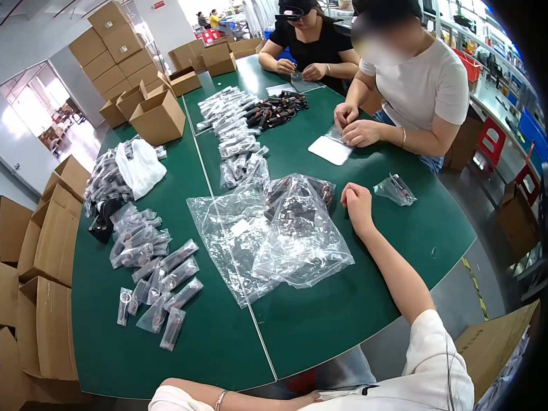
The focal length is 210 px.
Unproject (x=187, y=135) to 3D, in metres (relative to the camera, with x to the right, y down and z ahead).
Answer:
(-0.324, -0.276, 0.735)

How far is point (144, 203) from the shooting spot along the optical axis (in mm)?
570

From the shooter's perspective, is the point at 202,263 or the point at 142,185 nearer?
the point at 202,263

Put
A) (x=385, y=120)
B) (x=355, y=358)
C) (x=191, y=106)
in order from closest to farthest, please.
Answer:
1. (x=355, y=358)
2. (x=385, y=120)
3. (x=191, y=106)

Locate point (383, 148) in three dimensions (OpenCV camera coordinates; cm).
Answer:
(33.5, -16.9, 55.4)

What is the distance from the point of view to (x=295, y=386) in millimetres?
434

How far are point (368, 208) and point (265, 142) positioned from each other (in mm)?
378

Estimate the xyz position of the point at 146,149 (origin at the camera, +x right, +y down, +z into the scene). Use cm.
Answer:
(-41.5, -19.4, 59.0)

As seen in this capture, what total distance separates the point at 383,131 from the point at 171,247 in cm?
64.8

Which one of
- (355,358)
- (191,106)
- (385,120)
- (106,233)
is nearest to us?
(355,358)

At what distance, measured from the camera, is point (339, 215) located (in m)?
0.451

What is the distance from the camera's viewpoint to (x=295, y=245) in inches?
16.56

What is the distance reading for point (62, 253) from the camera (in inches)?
32.22

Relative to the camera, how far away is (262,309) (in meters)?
0.371

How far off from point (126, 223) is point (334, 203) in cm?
55.0

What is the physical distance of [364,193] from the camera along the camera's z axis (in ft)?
1.337

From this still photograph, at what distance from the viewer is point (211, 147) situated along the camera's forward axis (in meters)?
0.660

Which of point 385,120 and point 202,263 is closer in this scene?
point 202,263

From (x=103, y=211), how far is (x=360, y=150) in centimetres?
80.5

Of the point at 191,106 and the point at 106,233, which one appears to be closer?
the point at 106,233

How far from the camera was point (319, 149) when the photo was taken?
572 millimetres

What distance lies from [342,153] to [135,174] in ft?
2.114

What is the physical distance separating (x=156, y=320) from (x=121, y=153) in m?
0.541
